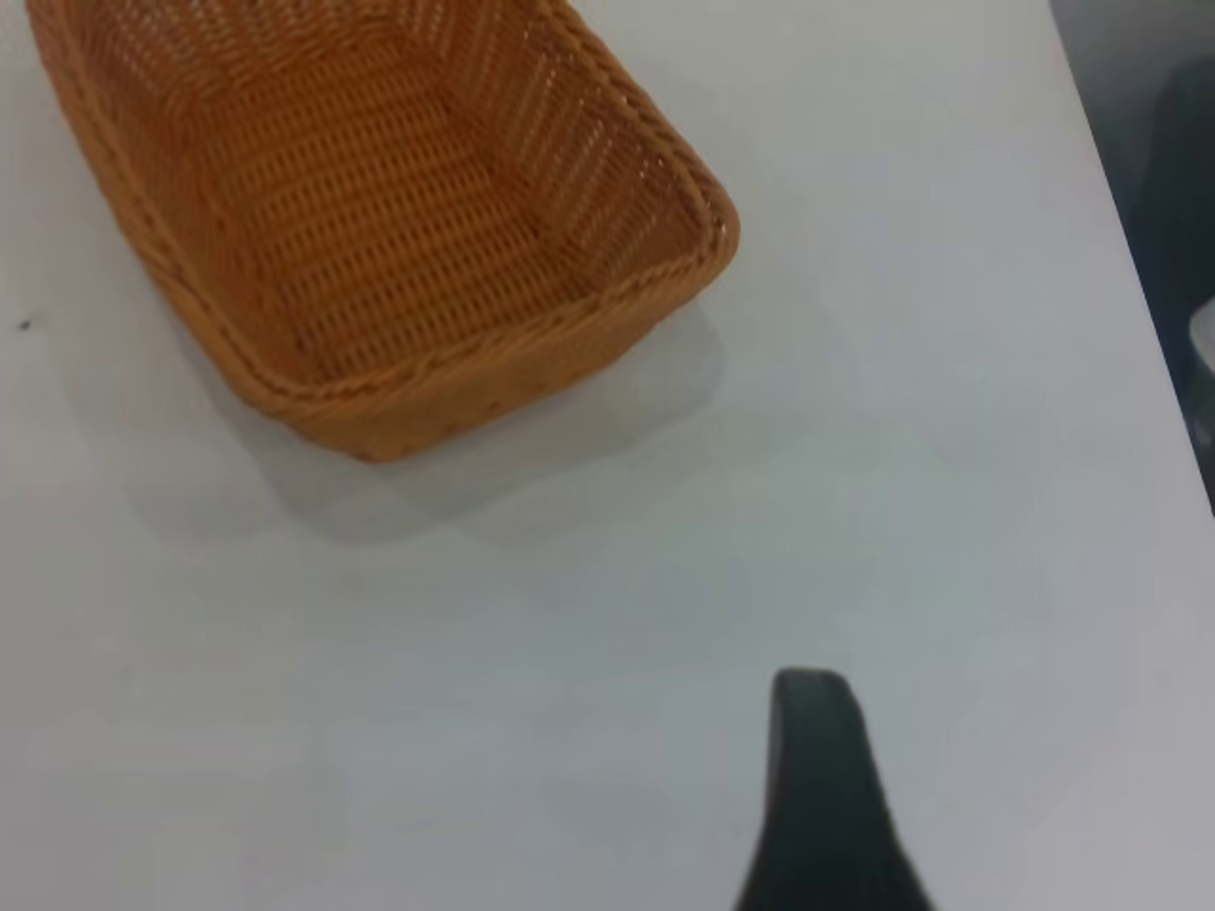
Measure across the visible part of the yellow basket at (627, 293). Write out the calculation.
Actual span: about 22.1 cm
Opposite edges: (122, 230), (737, 230)
Span in the image = 737 - 122 = 615 px
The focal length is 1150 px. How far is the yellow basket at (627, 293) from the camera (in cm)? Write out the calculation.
Depth = focal length * actual span / span in the image = 1150 * 22.1 / 615 = 41.3 cm
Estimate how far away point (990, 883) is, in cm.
41.0
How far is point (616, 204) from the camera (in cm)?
49.1
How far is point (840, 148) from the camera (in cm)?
58.4
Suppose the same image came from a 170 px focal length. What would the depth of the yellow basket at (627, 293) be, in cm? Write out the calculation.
Depth = focal length * actual span / span in the image = 170 * 22.1 / 615 = 6.1 cm
